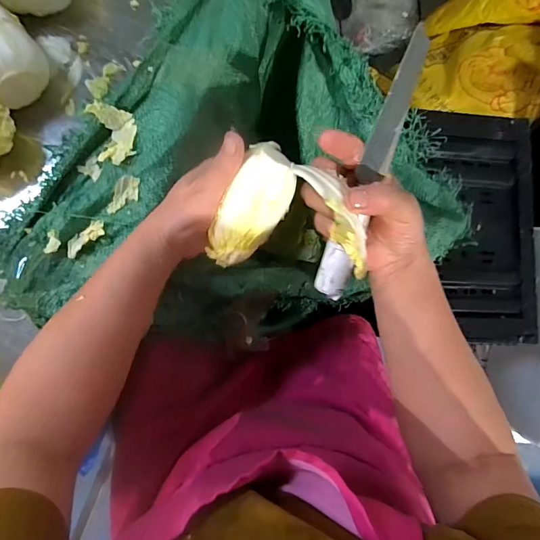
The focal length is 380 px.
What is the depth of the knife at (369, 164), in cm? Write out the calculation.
Edge pixels: (424, 26), (326, 295)
True span parallel to the image plane ≈ 22.6 cm
Apparent span = √((424 − 326)² + (295 − 26)²) = 286 px
Depth = focal length × true span / apparent span = 380 × 22.6 / 286 = 30.0 cm
